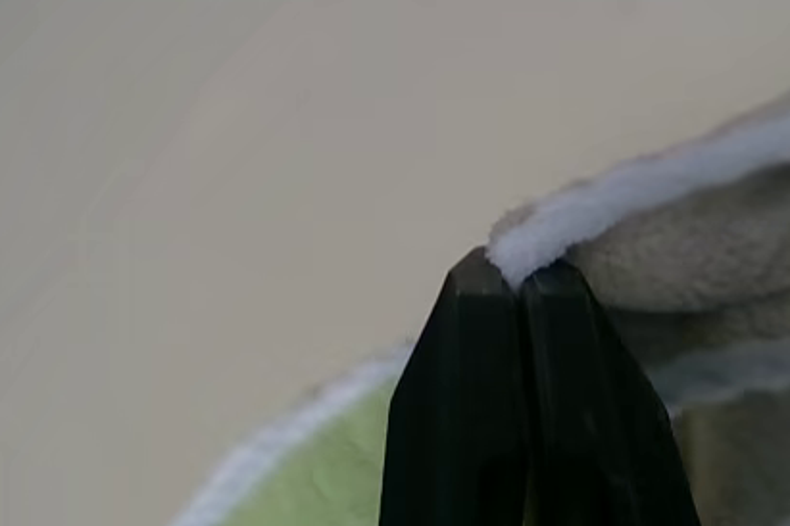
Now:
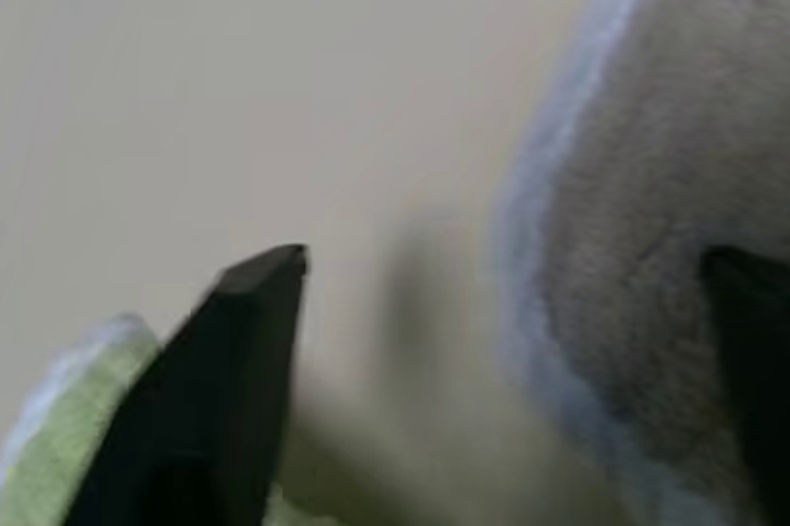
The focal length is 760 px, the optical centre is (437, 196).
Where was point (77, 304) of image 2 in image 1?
[294, 262]
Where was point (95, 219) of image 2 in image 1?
[330, 198]
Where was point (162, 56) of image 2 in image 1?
[432, 89]
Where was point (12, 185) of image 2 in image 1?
[252, 138]
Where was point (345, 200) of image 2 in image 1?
hidden
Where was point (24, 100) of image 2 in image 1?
[283, 72]
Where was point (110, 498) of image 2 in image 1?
on the gripper
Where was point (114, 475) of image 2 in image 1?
on the gripper
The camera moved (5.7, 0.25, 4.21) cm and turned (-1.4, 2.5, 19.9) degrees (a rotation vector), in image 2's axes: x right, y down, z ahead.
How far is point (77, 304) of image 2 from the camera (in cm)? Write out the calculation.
In image 1: (294, 262)
Lens distortion: small
Corrected for the turn = (294, 262) rotated by (1.4, -2.5, -19.9) degrees = (289, 295)
Disparity in x = 289 − 77 = 212 px
Pixels from centre = 289 − 437 = -148 px
Depth = (focal length × move right − pixels from centre × move ahead) / disparity = (760 × 5.7 − (-148) × 4.21) / 212 = (4332 − (-623.08)) / 212 = 4955.08 / 212 = 23.4 cm
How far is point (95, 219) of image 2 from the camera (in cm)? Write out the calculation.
In image 1: (330, 198)
Lens distortion: small
Corrected for the turn = (330, 198) rotated by (1.4, -2.5, -19.9) degrees = (301, 222)
Disparity in x = 301 − 95 = 206 px
Pixels from centre = 301 − 437 = -136 px
Depth = (focal length × move right − pixels from centre × move ahead) / disparity = (760 × 5.7 − (-136) × 4.21) / 206 = (4332 − (-572.56)) / 206 = 4904.56 / 206 = 23.8 cm
